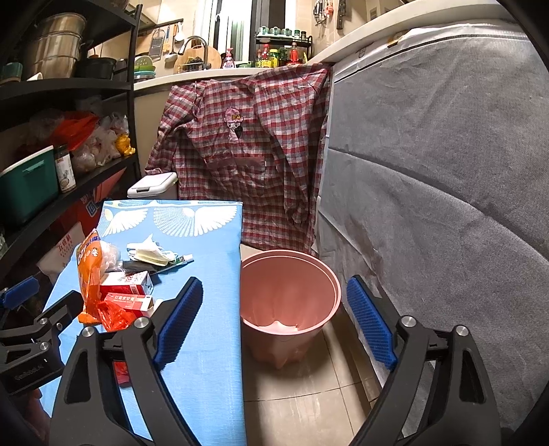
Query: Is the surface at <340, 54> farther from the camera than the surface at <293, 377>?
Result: No.
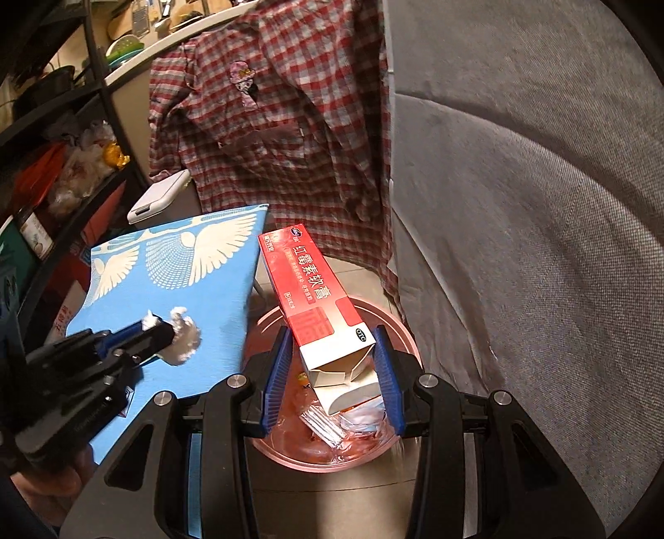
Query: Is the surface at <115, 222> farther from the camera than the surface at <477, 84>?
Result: Yes.
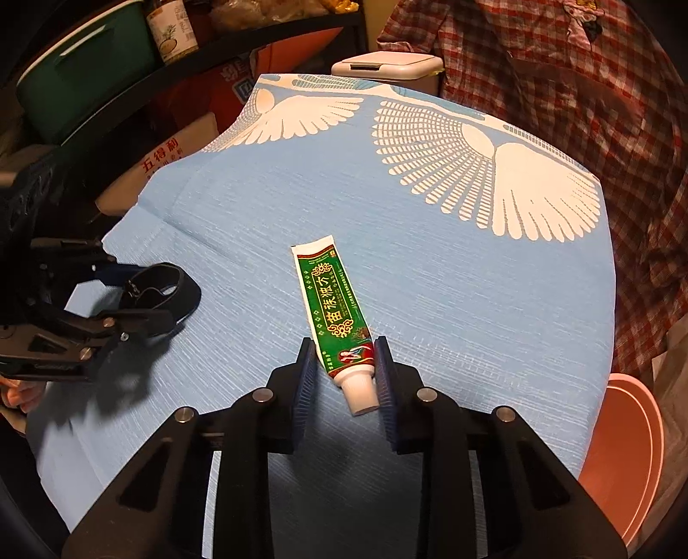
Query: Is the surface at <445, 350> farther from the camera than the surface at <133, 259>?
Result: No.
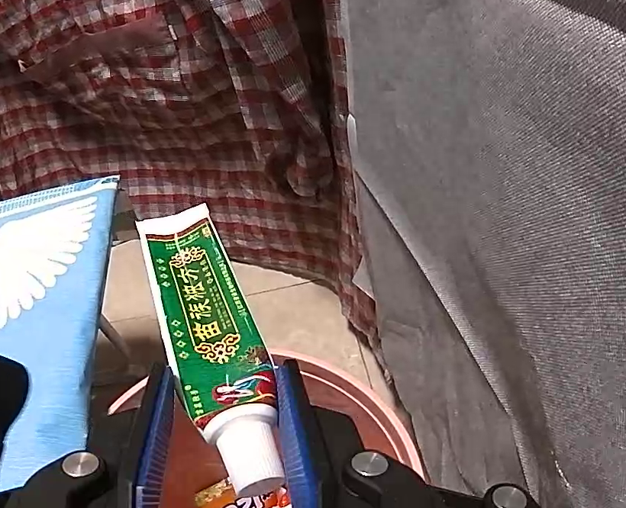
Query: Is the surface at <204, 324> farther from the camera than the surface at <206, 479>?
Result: No.
